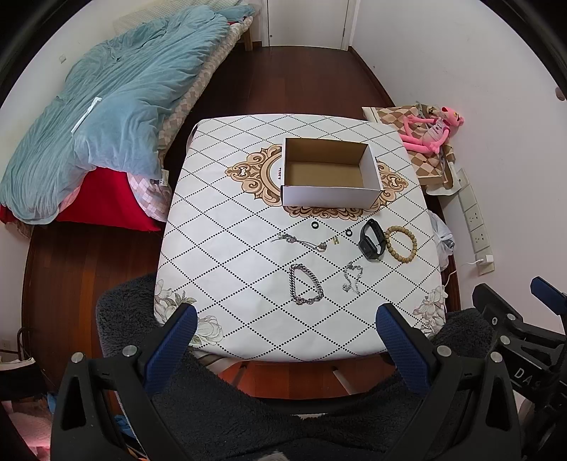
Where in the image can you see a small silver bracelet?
(352, 277)

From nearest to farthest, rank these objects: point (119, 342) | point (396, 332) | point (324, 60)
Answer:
point (396, 332) → point (119, 342) → point (324, 60)

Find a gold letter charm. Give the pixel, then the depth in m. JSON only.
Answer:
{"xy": [335, 240], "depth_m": 0.395}

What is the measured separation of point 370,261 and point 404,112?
0.905 m

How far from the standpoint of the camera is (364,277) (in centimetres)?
37.1

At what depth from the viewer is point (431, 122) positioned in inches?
28.12

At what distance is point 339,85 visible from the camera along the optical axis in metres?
1.330

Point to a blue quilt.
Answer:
(106, 106)

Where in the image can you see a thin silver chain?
[301,242]

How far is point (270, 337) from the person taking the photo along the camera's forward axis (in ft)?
1.097

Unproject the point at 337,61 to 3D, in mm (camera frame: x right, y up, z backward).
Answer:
(504, 1737, -1527)

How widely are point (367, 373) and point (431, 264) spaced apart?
1.824 ft

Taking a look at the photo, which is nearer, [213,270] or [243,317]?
[243,317]

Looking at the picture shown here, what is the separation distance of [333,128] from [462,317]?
21.14 inches

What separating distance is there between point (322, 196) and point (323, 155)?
4.80 inches

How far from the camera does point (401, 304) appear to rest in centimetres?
35.2

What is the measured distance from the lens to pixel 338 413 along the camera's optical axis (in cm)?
27.1

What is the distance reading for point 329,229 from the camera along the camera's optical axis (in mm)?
404

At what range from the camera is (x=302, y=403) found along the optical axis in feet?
1.089

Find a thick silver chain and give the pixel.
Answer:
(306, 284)

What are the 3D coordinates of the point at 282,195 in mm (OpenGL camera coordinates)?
(-4, 81, -386)

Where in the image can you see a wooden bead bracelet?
[400, 244]

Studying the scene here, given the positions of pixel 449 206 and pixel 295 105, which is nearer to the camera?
pixel 449 206
